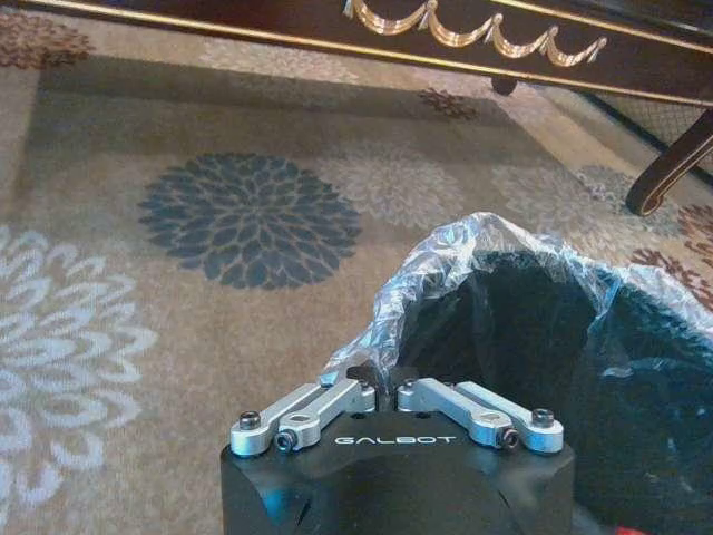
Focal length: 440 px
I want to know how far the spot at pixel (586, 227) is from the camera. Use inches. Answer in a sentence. The range from the camera to the spot at pixel (586, 227) is 41.9 in.
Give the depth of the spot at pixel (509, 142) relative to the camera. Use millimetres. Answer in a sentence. Looking through the camera, the spot at pixel (509, 142) is about 1317 mm away.
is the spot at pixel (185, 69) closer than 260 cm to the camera Yes.
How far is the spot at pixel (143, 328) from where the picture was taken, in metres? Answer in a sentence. In this image, the depth of the spot at pixel (143, 328) is roughly 0.562 m.
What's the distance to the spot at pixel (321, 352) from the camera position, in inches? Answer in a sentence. The spot at pixel (321, 352) has a depth from the camera of 23.9 in.
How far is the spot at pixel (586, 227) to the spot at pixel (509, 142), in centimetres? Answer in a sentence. The distance separating the spot at pixel (586, 227) and the spot at pixel (509, 142) is roughly 39.3 cm.
